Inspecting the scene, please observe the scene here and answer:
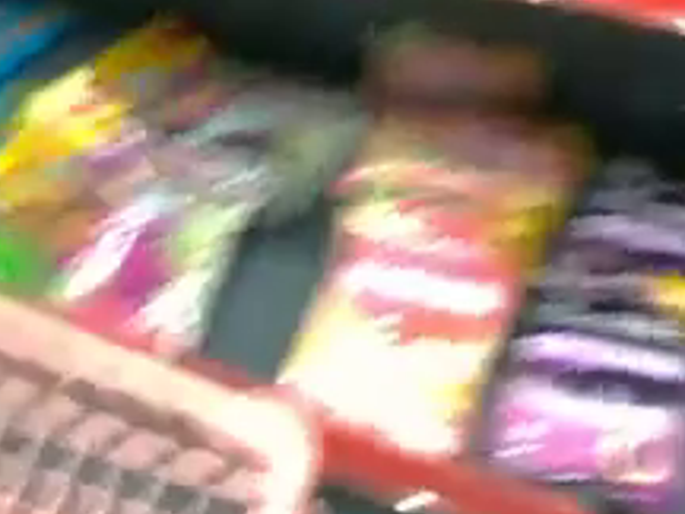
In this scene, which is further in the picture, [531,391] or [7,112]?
[7,112]

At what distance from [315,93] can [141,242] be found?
18.2 cm

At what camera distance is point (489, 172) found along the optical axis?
27.53 inches

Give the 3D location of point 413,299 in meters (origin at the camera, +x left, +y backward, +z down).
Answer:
(-0.046, -0.652, 0.027)

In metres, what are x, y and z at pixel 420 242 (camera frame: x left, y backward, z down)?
(-0.051, -0.665, -0.009)

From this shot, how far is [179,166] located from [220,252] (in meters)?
0.080

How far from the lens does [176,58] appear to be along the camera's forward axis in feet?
2.626

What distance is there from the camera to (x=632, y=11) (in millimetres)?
295

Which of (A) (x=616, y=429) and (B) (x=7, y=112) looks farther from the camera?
(B) (x=7, y=112)

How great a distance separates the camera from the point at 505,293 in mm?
645

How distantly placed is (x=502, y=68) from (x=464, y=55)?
1.17 inches

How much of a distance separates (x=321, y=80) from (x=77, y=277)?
24.3 cm

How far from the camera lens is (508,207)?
0.675 meters

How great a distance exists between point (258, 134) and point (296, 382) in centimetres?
19.6

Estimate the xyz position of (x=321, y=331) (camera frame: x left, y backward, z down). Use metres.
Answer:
(0.012, -0.662, 0.047)

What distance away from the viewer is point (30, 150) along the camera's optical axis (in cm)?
76.5

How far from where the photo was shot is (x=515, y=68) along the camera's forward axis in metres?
0.740

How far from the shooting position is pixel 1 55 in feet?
2.678

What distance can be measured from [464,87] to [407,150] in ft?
0.244

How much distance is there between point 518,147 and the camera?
0.717m
